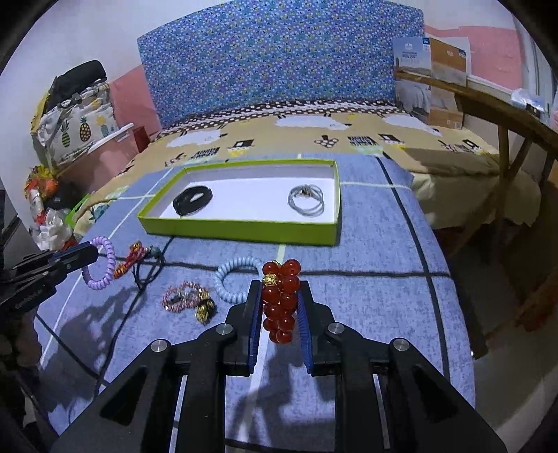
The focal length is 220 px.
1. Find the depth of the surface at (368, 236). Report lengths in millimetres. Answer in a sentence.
The camera sees the surface at (368, 236) at a depth of 228 millimeters.
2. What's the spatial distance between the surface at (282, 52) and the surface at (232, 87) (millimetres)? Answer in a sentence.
The real-world distance between the surface at (282, 52) and the surface at (232, 87) is approximately 396 millimeters.
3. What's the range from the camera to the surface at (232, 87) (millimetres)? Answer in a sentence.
Measured from the camera, the surface at (232, 87) is 1122 millimeters away.
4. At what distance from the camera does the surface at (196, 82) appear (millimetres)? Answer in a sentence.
The z-distance from the camera to the surface at (196, 82) is 1083 millimeters.
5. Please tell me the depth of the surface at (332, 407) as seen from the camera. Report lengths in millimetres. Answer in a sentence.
The camera is separated from the surface at (332, 407) by 111 millimeters.
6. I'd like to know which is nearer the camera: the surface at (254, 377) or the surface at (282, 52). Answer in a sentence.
Between the surface at (254, 377) and the surface at (282, 52), the one that comes first in depth is the surface at (254, 377).
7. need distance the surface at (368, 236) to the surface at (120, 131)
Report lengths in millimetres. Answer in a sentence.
Between the surface at (368, 236) and the surface at (120, 131), the distance is 1299 millimeters.
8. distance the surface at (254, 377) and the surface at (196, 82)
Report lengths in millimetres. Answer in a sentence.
As the crow flies, the surface at (254, 377) to the surface at (196, 82) is 1546 millimeters.
